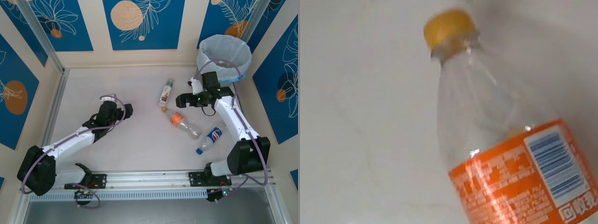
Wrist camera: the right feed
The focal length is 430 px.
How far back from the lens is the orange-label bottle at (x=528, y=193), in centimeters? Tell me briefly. From the lens, the orange-label bottle at (x=528, y=193) is about 20 centimeters away.
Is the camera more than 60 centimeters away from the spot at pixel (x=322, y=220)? no
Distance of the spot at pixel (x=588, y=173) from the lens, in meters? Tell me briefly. The spot at pixel (x=588, y=173) appears at a camera distance of 0.22 meters.
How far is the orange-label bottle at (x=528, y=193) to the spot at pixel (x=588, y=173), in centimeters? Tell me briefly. Going straight from the orange-label bottle at (x=528, y=193) to the spot at pixel (x=588, y=173) covers 4 centimeters.
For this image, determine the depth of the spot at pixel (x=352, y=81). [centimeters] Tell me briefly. The camera sees the spot at pixel (x=352, y=81) at a depth of 32 centimeters.
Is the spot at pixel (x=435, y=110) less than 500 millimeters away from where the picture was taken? yes
